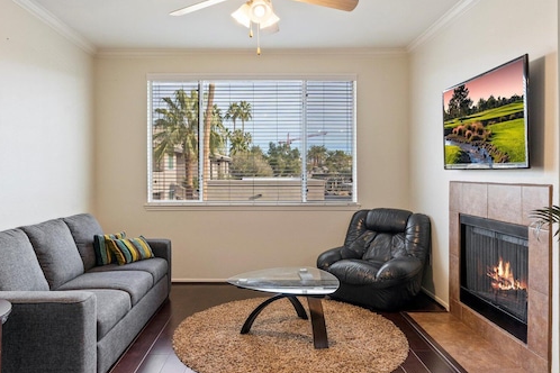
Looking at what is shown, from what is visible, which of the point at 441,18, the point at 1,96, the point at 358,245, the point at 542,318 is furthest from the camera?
the point at 358,245

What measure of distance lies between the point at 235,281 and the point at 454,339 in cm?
177

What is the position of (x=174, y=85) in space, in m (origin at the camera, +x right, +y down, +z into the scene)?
(-1.28, -1.22, 4.87)

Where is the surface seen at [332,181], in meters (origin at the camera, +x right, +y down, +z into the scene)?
(0.63, -0.06, 4.97)

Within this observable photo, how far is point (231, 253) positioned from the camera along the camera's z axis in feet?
15.9

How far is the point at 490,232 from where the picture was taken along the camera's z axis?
323cm

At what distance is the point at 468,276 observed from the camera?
3.61 m

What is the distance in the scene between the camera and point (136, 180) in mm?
4829

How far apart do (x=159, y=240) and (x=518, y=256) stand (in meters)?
3.20

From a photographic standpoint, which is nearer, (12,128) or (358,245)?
(12,128)

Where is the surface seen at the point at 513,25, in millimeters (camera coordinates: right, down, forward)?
(1636, -1135, 2902)

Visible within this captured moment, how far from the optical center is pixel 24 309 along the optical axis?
219 cm

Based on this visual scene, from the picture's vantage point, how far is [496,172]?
122 inches

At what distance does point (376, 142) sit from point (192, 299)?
9.08 ft

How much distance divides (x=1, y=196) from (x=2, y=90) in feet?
2.69

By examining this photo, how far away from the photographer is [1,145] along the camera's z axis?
9.99 ft

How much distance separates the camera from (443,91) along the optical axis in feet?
12.6

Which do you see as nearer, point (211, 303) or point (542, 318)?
point (542, 318)

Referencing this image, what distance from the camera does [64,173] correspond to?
4.05 m

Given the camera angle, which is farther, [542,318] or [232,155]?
[232,155]

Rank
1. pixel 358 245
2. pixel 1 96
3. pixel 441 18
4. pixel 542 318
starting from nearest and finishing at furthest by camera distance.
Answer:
pixel 542 318
pixel 1 96
pixel 441 18
pixel 358 245

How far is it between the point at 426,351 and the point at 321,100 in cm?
298

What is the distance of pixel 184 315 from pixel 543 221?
294 cm
